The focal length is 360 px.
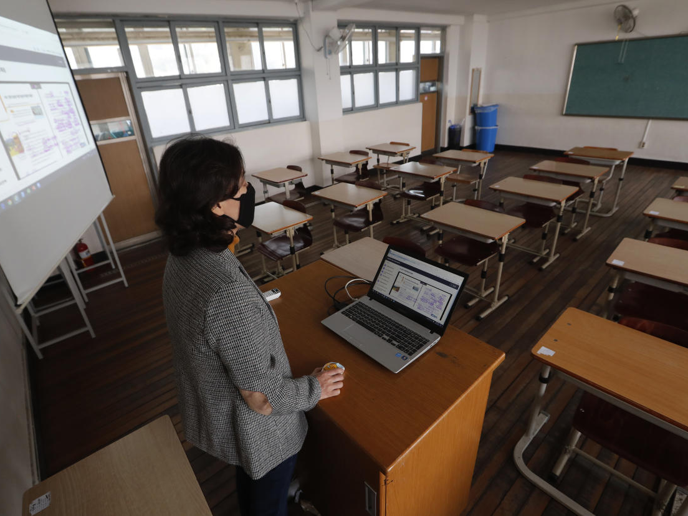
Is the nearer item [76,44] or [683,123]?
[76,44]

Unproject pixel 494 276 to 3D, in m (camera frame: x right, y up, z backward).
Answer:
(1.58, -0.19, -3.79)

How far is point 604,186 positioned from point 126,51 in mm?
6568

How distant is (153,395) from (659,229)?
18.9 ft

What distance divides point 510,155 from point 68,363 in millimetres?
9321

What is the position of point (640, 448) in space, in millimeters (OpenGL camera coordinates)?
(1230, -789, -1504)

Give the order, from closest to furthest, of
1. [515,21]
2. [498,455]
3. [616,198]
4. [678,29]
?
[498,455]
[616,198]
[678,29]
[515,21]

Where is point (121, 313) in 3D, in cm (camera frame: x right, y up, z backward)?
(-220, -55, -351)

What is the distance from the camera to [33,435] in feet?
6.85

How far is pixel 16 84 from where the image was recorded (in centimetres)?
170

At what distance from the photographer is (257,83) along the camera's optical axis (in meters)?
5.89

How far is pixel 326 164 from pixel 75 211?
4.74 m

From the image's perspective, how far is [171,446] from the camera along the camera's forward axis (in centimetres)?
126

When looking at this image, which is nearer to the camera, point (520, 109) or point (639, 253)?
point (639, 253)

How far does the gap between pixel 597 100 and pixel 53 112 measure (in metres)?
9.13

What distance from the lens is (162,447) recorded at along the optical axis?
1.26 meters

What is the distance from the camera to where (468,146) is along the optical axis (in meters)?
9.59

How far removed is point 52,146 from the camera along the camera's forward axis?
203cm

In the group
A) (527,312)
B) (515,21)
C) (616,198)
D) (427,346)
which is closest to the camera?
(427,346)

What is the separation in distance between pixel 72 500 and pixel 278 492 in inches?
25.4

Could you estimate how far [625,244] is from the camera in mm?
2494

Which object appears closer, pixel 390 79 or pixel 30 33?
pixel 30 33

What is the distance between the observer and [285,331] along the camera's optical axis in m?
1.54
